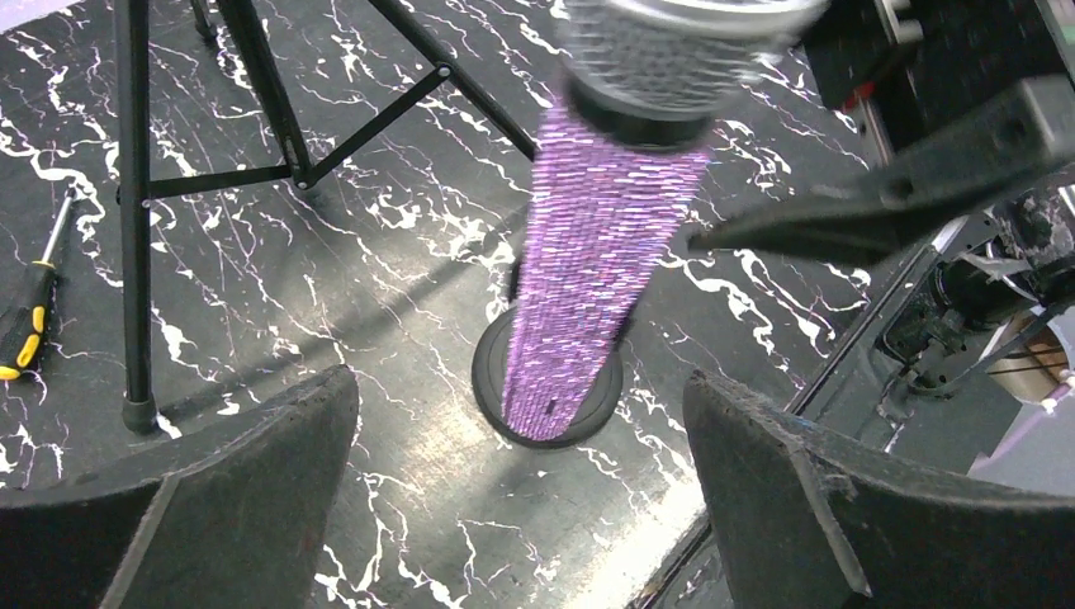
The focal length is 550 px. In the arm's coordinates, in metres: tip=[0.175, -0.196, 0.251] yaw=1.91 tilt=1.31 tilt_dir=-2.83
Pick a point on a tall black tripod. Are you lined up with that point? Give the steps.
Tall black tripod: pixel (140, 189)
Spot straight below the gripper: (477, 487)
Gap right in the picture ≈ -0.186 m
Gap up in the picture ≈ 0.126 m
Picture right, in the arm's axes = (cos(yaw), sin(yaw)) = (cos(1.91), sin(1.91)) = (-0.333, 0.943)
Picture up, in the arm's axes = (-sin(yaw), cos(yaw)) = (-0.943, -0.333)
Move = gap right × picture right + gap up × picture up = -0.186 × (-0.333, 0.943) + 0.126 × (-0.943, -0.333) = (-0.057, -0.217) m
Target = tip + move = (0.175, -0.196) + (-0.057, -0.217) = (0.118, -0.413) m
Length of the move = √((-0.057)² + (-0.217)²) = 0.224 m
Lined up (within 0.02 m)? 0.224 ≥ 0.02, so no
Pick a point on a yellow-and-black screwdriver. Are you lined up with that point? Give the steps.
Yellow-and-black screwdriver: pixel (32, 291)
Spot straight below the gripper: (477, 487)
Gap right in the picture ≈ -0.314 m
Gap up in the picture ≈ 0.121 m
Picture right, in the arm's axes = (cos(yaw), sin(yaw)) = (cos(1.91), sin(1.91)) = (-0.333, 0.943)
Picture up, in the arm's axes = (-sin(yaw), cos(yaw)) = (-0.943, -0.333)
Move = gap right × picture right + gap up × picture up = -0.314 × (-0.333, 0.943) + 0.121 × (-0.943, -0.333) = (-0.010, -0.336) m
Target = tip + move = (0.175, -0.196) + (-0.010, -0.336) = (0.165, -0.532) m
Length of the move = √((-0.010)² + (-0.336)²) = 0.336 m
Lined up (within 0.02 m)? 0.336 ≥ 0.02, so no
